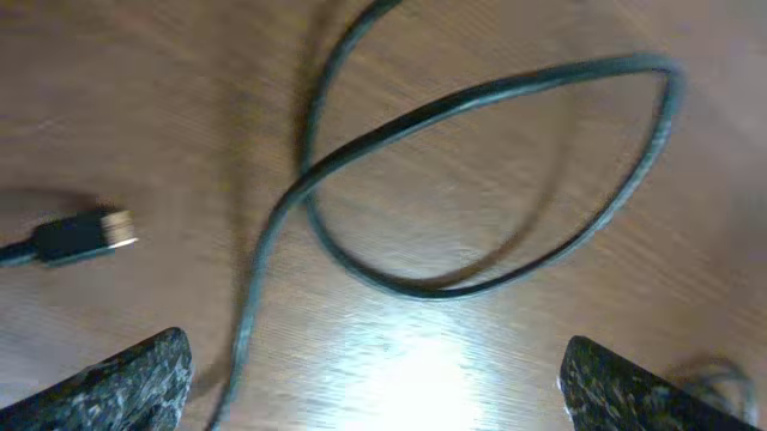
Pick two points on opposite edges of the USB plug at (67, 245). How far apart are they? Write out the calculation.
Physical size ≈ 1.6 cm
Edge pixels: (58, 219), (73, 262)
Size in the image = sqrt((73 - 58)^2 + (262 - 219)^2) = 46 px
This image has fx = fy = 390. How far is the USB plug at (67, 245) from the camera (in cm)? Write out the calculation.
Distance from the camera = focal length * physical size / size in the image = 390 * 1.6 / 46 = 13.6 cm
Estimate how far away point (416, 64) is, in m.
0.165
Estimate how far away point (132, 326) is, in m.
0.162
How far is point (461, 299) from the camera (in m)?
0.212
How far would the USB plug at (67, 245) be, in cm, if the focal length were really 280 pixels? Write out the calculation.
Distance from the camera = focal length * physical size / size in the image = 280 * 1.6 / 46 = 9.7 cm
